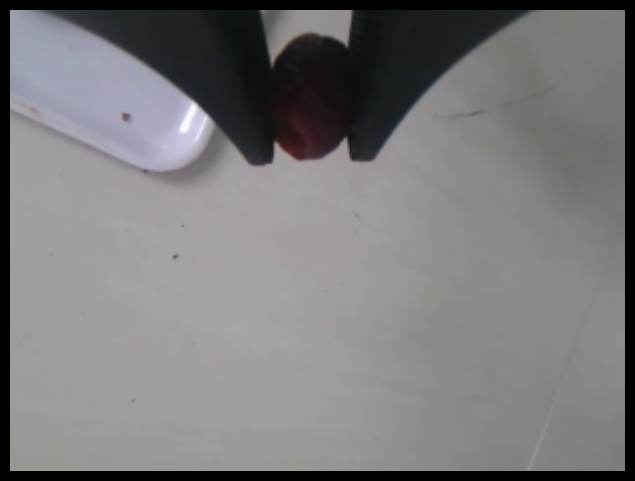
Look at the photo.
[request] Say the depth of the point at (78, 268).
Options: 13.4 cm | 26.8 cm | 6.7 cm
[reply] 26.8 cm
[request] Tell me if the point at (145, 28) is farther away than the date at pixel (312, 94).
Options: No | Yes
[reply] No
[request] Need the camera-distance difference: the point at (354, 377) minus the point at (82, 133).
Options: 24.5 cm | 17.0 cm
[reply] 17.0 cm
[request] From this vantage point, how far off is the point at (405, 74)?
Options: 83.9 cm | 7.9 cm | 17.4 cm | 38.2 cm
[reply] 7.9 cm
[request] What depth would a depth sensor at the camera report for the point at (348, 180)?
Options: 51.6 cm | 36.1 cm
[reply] 36.1 cm
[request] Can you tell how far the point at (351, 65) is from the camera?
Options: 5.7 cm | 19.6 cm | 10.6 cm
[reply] 10.6 cm
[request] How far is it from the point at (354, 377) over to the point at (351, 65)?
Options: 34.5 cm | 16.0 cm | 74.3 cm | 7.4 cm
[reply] 34.5 cm
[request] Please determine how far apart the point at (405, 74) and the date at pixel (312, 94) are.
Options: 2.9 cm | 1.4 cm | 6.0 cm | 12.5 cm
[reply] 2.9 cm
